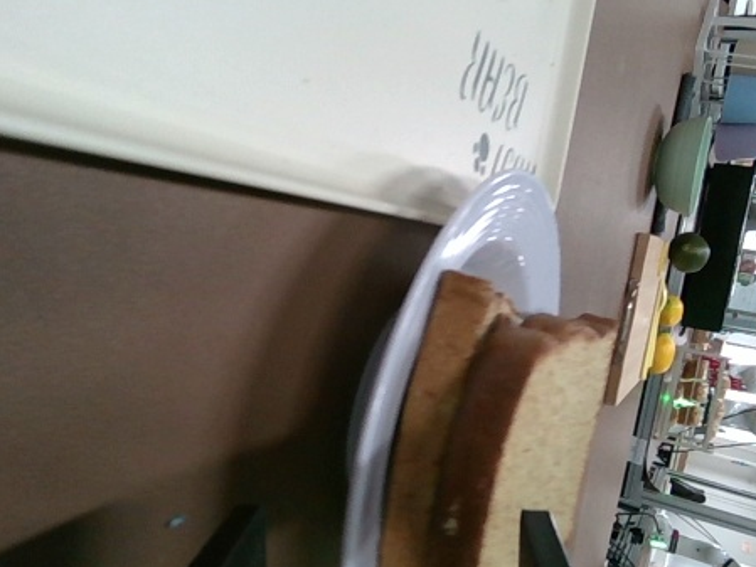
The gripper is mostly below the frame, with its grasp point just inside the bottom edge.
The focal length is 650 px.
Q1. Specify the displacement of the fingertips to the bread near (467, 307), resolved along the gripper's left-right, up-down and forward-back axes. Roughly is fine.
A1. Estimate: 2 cm to the right, 6 cm up and 5 cm forward.

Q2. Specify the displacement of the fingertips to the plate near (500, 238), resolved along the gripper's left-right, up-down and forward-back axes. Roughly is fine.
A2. Estimate: 4 cm to the right, 8 cm up and 11 cm forward.

